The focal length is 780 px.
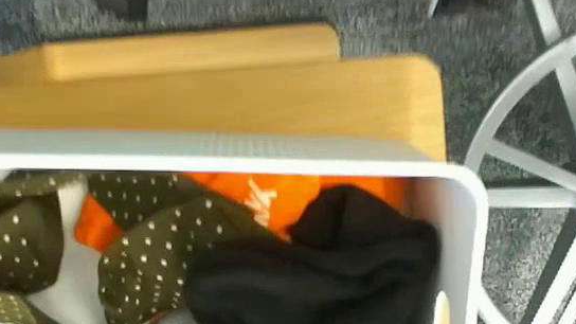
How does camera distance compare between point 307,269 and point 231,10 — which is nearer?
point 307,269

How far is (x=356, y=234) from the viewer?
19.77 inches

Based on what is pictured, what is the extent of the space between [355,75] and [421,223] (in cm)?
13.7

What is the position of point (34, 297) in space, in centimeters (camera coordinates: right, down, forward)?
(-19.9, 10.6, 60.1)

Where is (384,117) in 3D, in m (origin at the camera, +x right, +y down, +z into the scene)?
(0.073, -0.033, 0.592)

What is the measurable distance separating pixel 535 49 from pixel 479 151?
32.0 cm

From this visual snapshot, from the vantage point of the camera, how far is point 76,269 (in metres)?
0.59

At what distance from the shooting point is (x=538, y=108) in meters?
1.31

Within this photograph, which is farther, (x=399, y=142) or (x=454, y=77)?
(x=454, y=77)

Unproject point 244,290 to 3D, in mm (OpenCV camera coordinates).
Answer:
(-28, 83, 494)

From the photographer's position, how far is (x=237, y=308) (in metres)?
0.50

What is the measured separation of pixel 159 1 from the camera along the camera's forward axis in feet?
4.10

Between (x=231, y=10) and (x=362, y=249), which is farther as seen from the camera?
(x=231, y=10)

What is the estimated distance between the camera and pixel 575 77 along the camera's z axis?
115.0 cm

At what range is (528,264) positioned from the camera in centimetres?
137.4

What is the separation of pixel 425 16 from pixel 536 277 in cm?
50.4

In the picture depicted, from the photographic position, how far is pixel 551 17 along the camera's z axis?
1160 millimetres

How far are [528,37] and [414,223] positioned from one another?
87.2cm

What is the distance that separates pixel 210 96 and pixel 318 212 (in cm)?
13.4

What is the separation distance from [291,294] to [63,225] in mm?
199

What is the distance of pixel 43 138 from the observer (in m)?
0.51
